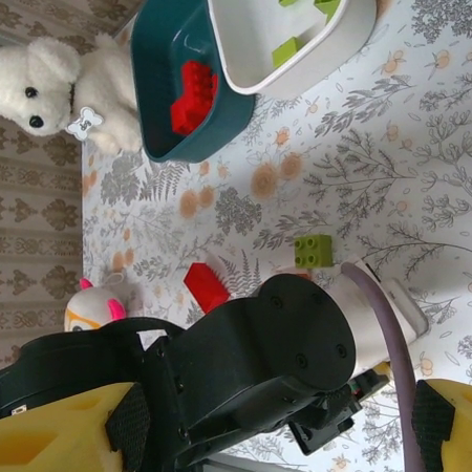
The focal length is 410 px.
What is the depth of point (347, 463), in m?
0.374
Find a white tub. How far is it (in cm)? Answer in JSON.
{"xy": [253, 25], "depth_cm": 46.7}
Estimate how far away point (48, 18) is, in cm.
76.6
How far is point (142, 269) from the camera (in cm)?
64.4
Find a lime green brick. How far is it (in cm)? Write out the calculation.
Location: (313, 253)
Edge pixels: (295, 251), (331, 251)
Size in the image = 331 - 295 = 36 px
Physical size ~ 3.6 cm
Distance from the camera = focal length * physical size / size in the image = 410 * 3.6 / 36 = 41.0 cm
